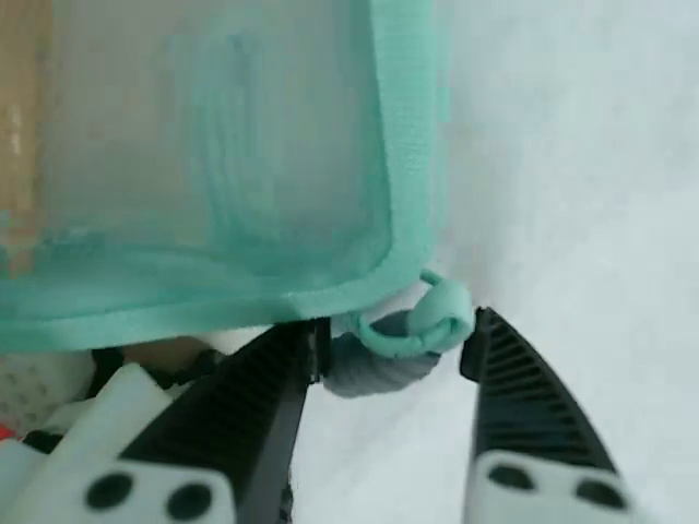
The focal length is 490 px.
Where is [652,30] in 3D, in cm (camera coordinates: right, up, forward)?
(6.3, 5.0, 10.6)

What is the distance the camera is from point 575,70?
4.42 inches

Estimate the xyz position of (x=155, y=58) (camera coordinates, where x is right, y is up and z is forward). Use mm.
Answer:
(-52, 52, 126)

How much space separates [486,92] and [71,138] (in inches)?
4.54

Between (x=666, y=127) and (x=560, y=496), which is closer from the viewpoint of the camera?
(x=560, y=496)

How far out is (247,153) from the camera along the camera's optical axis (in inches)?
5.23

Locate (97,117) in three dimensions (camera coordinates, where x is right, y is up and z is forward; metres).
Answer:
(-0.073, 0.040, 0.137)

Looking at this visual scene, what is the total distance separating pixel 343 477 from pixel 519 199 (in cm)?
13.5

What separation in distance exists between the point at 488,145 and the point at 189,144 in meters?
0.080

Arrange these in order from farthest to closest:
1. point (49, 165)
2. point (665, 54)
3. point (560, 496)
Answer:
point (49, 165) → point (665, 54) → point (560, 496)

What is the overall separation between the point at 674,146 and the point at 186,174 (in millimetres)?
126

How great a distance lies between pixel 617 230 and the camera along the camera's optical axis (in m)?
0.128

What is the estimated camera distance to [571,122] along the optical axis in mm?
118

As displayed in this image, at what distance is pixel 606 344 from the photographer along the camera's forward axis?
0.145 metres

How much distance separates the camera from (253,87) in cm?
12.4

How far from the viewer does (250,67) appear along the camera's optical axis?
0.399 feet

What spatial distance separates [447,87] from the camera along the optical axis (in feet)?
0.396

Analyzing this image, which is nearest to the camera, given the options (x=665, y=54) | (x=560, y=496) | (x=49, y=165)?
(x=560, y=496)

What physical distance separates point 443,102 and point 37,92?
111 millimetres

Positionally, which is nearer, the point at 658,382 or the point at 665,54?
the point at 665,54

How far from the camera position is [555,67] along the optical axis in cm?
11.3

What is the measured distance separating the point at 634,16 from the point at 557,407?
0.084 m
